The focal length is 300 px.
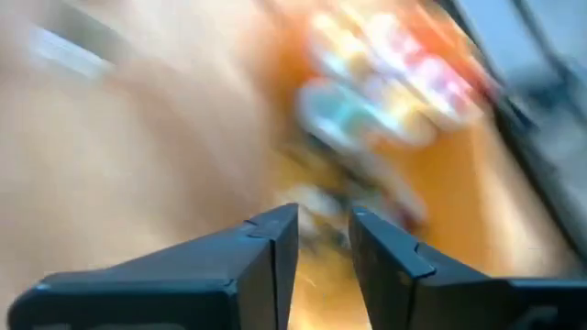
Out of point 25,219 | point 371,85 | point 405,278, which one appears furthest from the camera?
point 25,219

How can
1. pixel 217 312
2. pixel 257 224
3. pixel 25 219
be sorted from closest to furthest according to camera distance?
pixel 217 312, pixel 257 224, pixel 25 219

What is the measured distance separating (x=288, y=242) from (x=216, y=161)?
162 millimetres

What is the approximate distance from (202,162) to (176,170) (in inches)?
0.77

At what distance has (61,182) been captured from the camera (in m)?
0.205

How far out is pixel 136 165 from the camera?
0.710 ft

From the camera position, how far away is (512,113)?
279 millimetres

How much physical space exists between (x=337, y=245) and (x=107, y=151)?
7.43 inches

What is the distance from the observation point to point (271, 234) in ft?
0.244

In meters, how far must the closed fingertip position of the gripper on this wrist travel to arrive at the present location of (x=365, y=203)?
0.152

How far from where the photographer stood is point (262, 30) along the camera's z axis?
24.3 centimetres

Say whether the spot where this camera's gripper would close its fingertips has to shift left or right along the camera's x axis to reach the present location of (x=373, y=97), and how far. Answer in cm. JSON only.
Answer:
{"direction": "right", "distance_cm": 2.7}

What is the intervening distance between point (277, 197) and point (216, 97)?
0.301 ft

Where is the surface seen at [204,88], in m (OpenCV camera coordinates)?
(-0.073, -0.060, 0.230)

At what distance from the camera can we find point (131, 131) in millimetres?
217

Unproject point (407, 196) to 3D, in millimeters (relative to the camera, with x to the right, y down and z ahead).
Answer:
(96, 28, 264)

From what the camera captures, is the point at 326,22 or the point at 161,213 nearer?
the point at 161,213

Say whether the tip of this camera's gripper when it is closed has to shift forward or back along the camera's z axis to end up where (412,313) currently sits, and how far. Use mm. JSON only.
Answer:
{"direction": "back", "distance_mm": 49}

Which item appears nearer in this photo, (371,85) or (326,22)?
(371,85)

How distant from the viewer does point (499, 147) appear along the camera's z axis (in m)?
0.292

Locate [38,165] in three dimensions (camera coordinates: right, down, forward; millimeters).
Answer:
(-179, 0, 202)

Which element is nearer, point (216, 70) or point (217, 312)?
point (217, 312)

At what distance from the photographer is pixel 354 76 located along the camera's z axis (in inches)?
5.86

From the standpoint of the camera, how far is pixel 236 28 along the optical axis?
0.238m

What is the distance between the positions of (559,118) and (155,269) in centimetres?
38.3

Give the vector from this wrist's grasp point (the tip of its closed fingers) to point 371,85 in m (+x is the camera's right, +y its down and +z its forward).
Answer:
(0.025, -0.058, 0.040)

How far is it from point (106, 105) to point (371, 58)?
0.188 metres
